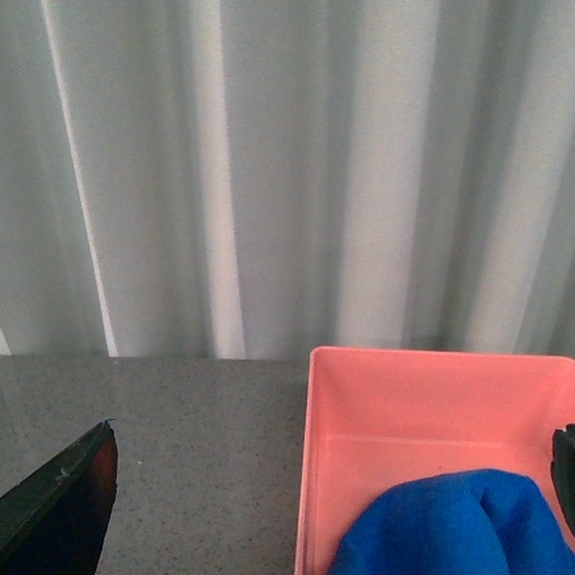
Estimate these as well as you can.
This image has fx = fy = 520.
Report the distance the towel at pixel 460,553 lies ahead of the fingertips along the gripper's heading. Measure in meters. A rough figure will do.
It's 0.13 meters.
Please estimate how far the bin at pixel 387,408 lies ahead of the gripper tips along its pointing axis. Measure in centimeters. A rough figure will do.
32 centimeters or so.
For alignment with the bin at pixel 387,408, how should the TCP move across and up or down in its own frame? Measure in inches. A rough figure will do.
You'd move 4 inches to the right and 10 inches down.
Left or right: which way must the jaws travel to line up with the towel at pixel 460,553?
Going by the photo, right.
